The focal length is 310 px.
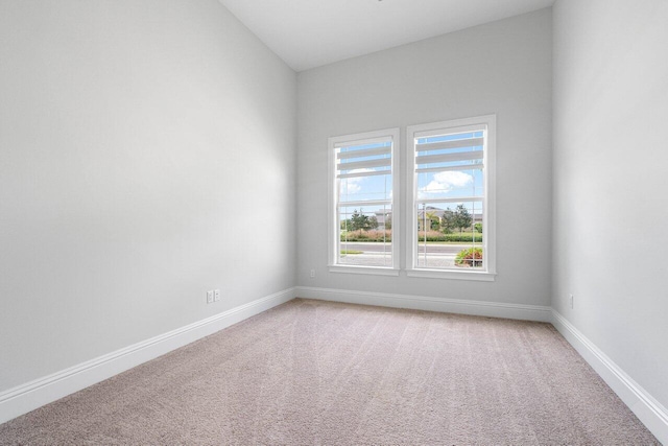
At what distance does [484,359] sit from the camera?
7.86 feet

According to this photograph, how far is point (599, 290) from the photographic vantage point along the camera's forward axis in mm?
2219

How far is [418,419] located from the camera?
1659 millimetres

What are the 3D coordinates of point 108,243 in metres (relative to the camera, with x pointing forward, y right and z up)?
(2.15, -1.59, -0.15)

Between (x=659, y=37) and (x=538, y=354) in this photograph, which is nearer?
(x=659, y=37)

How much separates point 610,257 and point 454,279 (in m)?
1.69

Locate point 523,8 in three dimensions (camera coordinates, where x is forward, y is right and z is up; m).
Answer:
(3.28, 2.03, 2.29)

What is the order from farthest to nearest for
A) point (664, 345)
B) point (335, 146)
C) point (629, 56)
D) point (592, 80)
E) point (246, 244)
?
point (335, 146) → point (246, 244) → point (592, 80) → point (629, 56) → point (664, 345)

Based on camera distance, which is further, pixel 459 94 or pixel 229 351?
pixel 459 94

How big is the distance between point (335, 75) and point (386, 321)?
131 inches

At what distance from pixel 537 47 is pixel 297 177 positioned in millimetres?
3209

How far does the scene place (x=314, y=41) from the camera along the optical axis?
3.82 m

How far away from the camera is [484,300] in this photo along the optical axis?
3.51 metres

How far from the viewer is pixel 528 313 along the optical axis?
131 inches

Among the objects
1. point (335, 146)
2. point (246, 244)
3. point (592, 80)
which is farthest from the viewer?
point (335, 146)

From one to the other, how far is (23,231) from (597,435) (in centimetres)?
326

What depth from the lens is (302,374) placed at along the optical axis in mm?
2176

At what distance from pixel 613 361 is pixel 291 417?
6.84 feet

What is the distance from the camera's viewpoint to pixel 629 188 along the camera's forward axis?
71.8 inches

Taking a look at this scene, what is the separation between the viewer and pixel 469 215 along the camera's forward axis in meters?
3.67

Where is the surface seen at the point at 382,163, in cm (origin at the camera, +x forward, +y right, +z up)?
(405, 64, 79)

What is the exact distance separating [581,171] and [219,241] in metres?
3.33

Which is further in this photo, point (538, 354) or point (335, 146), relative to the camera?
point (335, 146)
